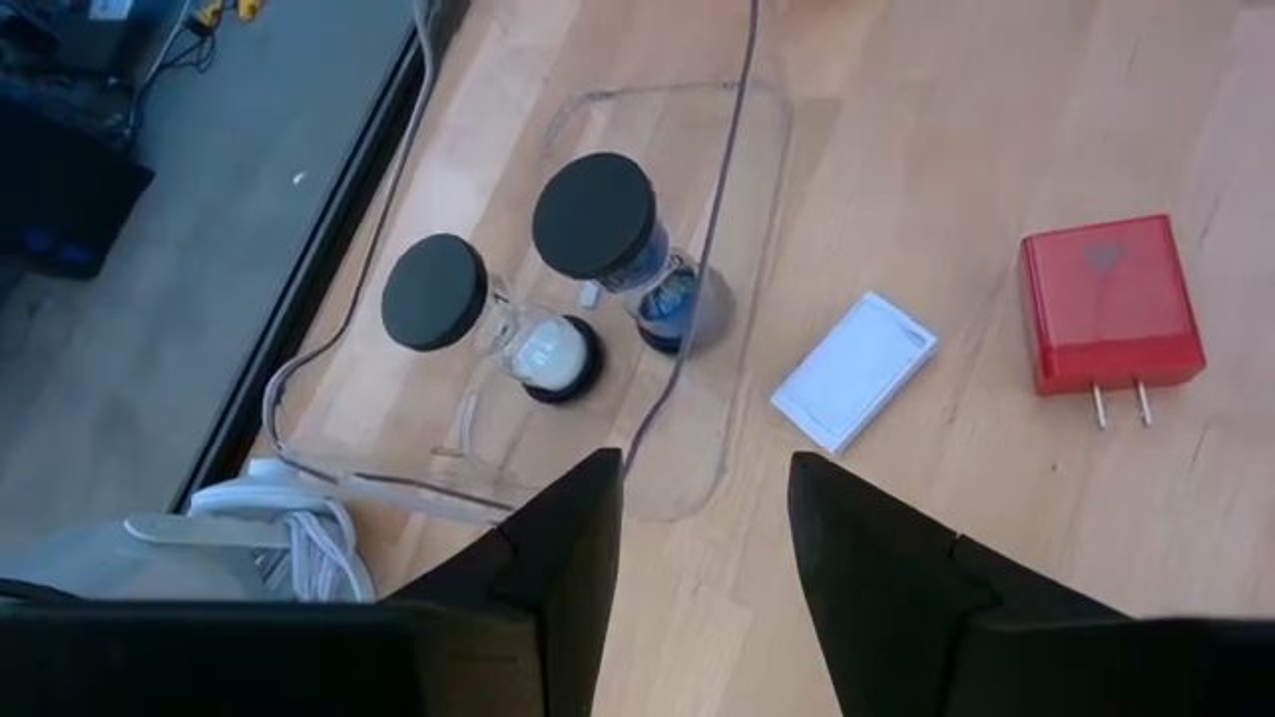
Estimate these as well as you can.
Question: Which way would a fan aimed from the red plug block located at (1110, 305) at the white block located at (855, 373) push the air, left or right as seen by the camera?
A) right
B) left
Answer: B

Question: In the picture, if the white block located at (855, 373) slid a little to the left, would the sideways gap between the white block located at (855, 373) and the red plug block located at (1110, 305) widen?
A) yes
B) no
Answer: A

